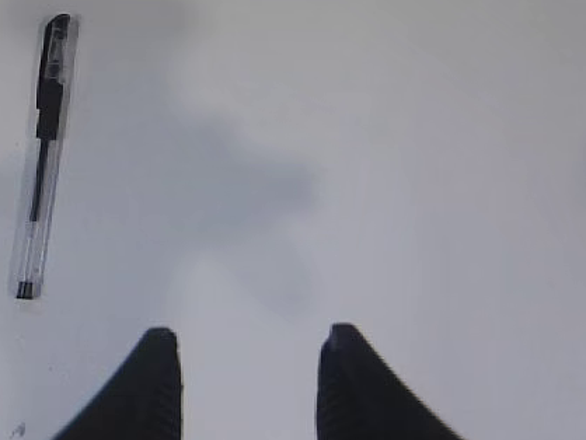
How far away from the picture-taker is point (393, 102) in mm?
374

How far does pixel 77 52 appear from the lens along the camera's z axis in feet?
1.187

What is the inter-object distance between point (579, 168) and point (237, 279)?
191 millimetres

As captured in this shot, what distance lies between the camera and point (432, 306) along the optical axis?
1.180 feet

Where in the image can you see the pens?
[42, 150]

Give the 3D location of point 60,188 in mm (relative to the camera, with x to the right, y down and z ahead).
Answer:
(-120, -16, 351)

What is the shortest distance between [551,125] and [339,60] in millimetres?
119

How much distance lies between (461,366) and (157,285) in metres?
0.159

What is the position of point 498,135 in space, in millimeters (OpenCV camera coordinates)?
(110, -46, 376)

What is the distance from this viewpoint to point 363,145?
14.51 inches

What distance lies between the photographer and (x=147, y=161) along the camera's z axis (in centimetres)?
35.7

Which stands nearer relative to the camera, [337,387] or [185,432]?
[337,387]

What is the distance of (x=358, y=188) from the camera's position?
1.197 ft

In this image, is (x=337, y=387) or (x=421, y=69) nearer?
(x=337, y=387)

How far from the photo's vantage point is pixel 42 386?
1.102ft

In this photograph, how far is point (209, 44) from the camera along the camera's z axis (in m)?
0.370

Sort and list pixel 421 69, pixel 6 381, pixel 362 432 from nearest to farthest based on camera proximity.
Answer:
pixel 362 432 → pixel 6 381 → pixel 421 69
